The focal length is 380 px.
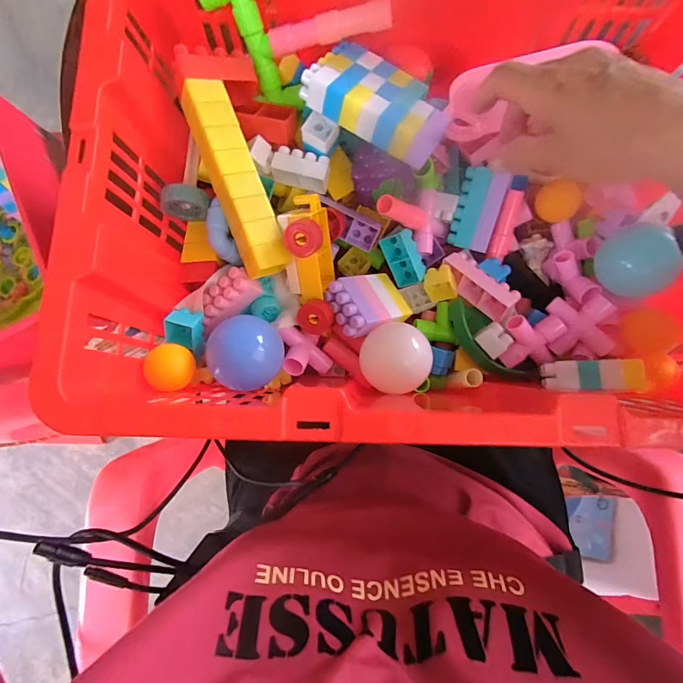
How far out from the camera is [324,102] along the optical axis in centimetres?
29.6

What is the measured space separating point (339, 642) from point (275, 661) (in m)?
0.03

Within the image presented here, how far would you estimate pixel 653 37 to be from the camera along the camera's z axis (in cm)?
31.2

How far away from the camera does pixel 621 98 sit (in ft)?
0.65

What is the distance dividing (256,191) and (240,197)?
0.01 meters

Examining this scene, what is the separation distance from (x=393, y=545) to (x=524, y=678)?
104 millimetres

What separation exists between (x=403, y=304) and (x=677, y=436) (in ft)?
0.66

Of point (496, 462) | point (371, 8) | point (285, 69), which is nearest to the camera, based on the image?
point (371, 8)

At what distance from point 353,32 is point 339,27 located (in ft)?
0.04

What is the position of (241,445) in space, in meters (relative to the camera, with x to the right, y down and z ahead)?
(-0.114, 0.118, 0.437)

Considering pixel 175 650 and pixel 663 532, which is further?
pixel 663 532

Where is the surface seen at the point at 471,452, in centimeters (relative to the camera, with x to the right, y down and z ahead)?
(13.6, 11.6, 40.3)

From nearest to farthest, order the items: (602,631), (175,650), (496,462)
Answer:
(175,650)
(602,631)
(496,462)

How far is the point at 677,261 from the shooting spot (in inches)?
11.00

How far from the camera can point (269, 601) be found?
0.22 metres

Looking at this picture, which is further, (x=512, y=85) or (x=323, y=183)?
(x=323, y=183)

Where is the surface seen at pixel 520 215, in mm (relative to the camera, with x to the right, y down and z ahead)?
(162, -114, 347)

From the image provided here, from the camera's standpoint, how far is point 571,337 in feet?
1.05

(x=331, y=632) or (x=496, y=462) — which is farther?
(x=496, y=462)

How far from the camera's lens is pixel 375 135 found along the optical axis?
29.6 centimetres

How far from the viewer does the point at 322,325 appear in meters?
0.31

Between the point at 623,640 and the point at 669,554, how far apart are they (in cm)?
18.8

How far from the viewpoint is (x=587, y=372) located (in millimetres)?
298
